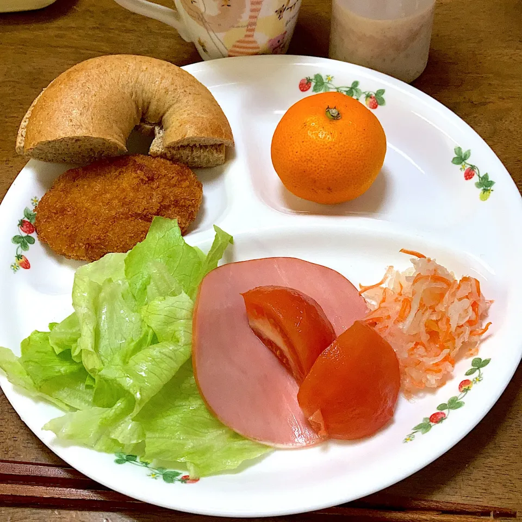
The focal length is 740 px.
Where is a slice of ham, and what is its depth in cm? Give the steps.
Pixel: (248, 358)
Edges: (240, 433), (282, 257)
Size in pixels = √((282 - 240)² + (433 - 257)²) = 181 px
Real size ≈ 8.3 cm
Distance = focal length × real size / size in pixels = 740 × 8.3 / 181 = 33.9 cm
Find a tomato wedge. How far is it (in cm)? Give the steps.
Pixel: (352, 385)
Edges: (328, 436), (377, 333)
Size in pixels = √((377 - 328)² + (436 - 333)²) = 114 px
Real size ≈ 4.9 cm
Distance = focal length × real size / size in pixels = 740 × 4.9 / 114 = 31.8 cm
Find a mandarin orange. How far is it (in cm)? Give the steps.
Pixel: (328, 148)
Edges: (272, 162), (384, 135)
Size in pixels = √((384 - 272)² + (162 - 135)²) = 115 px
Real size ≈ 5.9 cm
Distance = focal length × real size / size in pixels = 740 × 5.9 / 115 = 38.0 cm
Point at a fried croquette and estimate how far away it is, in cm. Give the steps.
Pixel: (115, 205)
Edges: (36, 228), (198, 180)
Size in pixels = √((198 - 36)² + (228 - 180)²) = 169 px
Real size ≈ 8.8 cm
Distance = focal length × real size / size in pixels = 740 × 8.8 / 169 = 38.5 cm
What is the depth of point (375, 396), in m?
0.319
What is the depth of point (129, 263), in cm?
36.0
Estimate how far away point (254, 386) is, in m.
0.336
